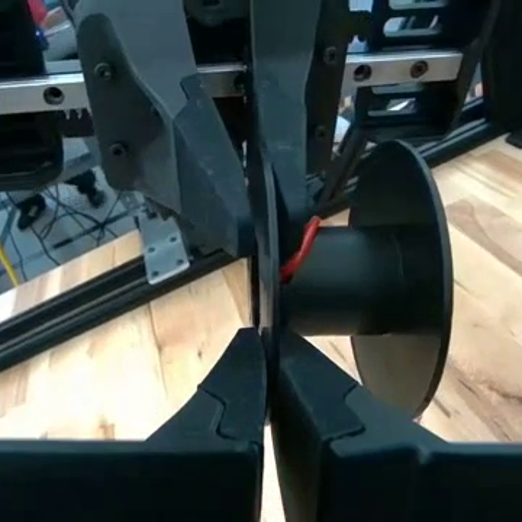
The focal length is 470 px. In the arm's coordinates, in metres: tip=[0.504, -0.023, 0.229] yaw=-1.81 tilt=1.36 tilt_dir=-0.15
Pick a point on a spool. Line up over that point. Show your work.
Spool: pixel (373, 276)
Going straight down, the gripper lands: below the image
Error right in the image ≈ 0.029 m
Error up in the image ≈ 0.016 m
Image right, in the arm's axes = (cos(yaw), sin(yaw)) = (cos(-1.81), sin(-1.81)) = (-0.237, -0.972)
Image up, in the arm's axes = (-sin(yaw), cos(yaw)) = (0.972, -0.237)
Move = error right * image right + error up * image up = 0.029 * (-0.237, -0.972) + 0.016 * (0.972, -0.237) = (0.009, -0.032) m
New position = tip + move = (0.504, -0.023) + (0.009, -0.032) = (0.513, -0.055) m
Length of the move = sqrt(0.009^2 + (-0.032)^2) = 0.033 m
Lined up before the move (within 0.02 m)? 0.033 >= 0.02, so no
